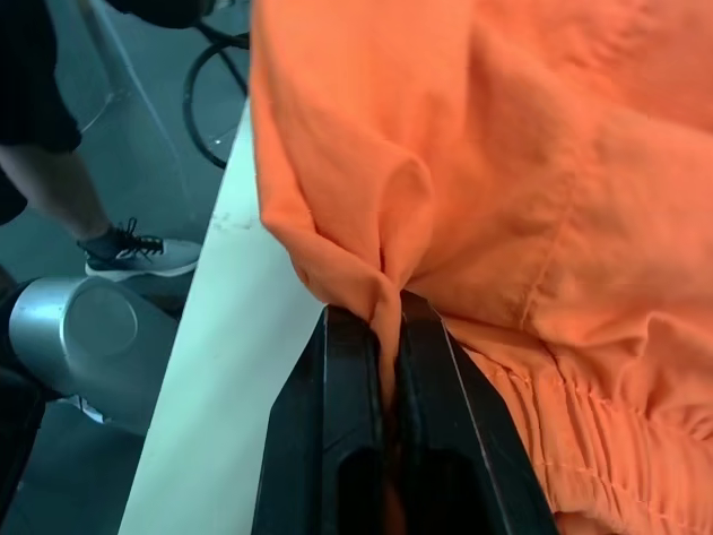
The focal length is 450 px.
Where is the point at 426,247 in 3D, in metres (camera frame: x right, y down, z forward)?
(0.013, -0.004, 0.084)

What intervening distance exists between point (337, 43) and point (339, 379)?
0.064 m

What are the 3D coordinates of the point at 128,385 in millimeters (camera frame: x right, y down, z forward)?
(-171, 88, 329)

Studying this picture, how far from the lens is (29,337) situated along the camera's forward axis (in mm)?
297

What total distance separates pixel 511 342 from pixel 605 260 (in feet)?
0.080

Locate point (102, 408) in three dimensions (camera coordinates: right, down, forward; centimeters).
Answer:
(-19.3, 10.7, 33.3)

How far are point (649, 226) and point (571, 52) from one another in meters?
0.045

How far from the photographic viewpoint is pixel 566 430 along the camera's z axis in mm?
83

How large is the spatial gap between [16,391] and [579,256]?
0.347 m

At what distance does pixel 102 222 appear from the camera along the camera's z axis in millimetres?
852

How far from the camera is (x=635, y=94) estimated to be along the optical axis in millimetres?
101

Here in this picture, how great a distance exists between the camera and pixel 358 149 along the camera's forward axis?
78 mm

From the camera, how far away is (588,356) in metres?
0.088

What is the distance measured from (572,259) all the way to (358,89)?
0.053 metres

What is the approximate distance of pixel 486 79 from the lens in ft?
0.302

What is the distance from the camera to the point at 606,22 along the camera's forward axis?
0.342 feet

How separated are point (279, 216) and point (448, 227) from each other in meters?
0.033

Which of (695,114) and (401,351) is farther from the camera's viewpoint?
(695,114)

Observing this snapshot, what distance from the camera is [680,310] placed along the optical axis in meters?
0.091
